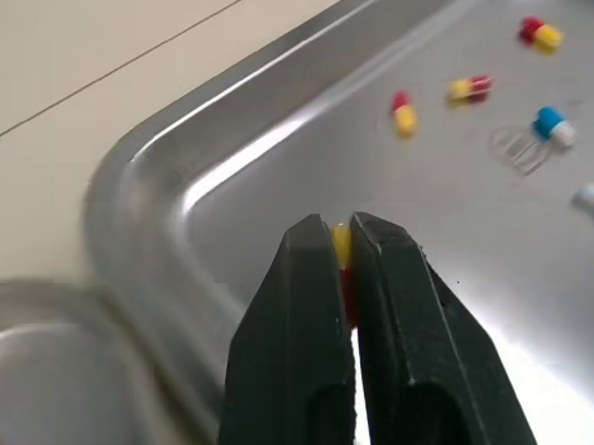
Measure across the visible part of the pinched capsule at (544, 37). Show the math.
Actual size ≈ 2.0 cm
Edge pixels: (521, 25), (558, 44)
Size in pixels = sqrt((558 - 521)^2 + (44 - 25)^2) = 42 px
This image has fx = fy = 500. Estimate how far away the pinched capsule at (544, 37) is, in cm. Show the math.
Distance = focal length * actual size / size in pixels = 500 * 2.0 / 42 = 23.8 cm
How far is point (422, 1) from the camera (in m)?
0.24
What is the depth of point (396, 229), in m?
0.09
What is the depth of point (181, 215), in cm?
18.2
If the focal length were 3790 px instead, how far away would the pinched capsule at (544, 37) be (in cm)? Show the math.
Distance = focal length * actual size / size in pixels = 3790 * 2.0 / 42 = 180.5 cm
